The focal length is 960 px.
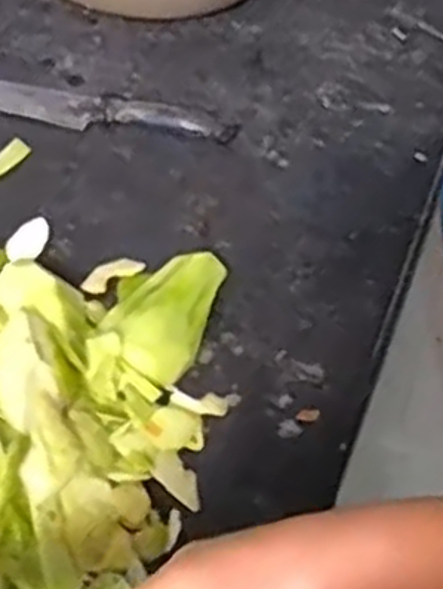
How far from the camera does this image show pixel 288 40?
959 millimetres

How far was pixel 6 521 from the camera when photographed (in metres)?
0.569

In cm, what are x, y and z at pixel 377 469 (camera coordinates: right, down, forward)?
(24.1, 27.3, 147.7)

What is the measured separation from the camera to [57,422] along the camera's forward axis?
1.991ft

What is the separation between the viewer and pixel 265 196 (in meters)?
0.814

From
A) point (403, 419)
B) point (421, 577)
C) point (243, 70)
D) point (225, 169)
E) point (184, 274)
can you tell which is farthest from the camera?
point (403, 419)

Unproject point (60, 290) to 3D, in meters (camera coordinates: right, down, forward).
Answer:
(-0.116, -0.002, 0.685)

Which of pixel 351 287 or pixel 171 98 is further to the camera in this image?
pixel 171 98

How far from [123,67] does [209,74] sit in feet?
0.274

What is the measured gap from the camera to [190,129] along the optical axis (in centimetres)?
83.4

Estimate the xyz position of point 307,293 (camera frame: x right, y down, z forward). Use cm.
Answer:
(6.7, 0.0, 75.1)

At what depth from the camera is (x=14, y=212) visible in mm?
781

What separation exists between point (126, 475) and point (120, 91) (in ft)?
1.361

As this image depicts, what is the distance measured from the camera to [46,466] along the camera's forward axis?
1.915 ft

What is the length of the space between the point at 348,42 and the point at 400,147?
16.2 centimetres

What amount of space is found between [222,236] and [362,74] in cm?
25.9

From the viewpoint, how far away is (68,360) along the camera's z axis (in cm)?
64.4

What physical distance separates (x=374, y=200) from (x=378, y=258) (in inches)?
2.48

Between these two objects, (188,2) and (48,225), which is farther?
(188,2)

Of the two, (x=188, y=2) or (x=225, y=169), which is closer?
(x=225, y=169)

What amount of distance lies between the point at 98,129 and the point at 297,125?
0.593ft

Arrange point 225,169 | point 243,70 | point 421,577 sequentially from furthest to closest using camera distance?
point 243,70 > point 225,169 > point 421,577

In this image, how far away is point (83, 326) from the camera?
2.225ft
